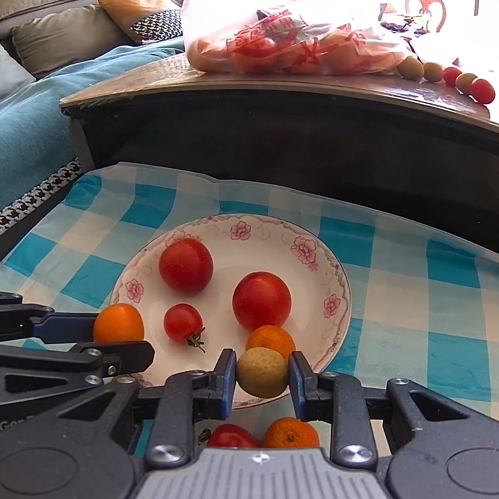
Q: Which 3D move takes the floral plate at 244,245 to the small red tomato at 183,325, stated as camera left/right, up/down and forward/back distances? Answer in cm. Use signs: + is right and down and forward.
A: [-4.0, +6.5, -6.9]
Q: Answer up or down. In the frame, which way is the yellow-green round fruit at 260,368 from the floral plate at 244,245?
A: down
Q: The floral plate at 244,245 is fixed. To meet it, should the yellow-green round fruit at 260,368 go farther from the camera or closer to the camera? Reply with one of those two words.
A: farther
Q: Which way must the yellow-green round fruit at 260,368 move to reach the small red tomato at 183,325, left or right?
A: left
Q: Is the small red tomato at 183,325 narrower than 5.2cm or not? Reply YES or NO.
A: YES
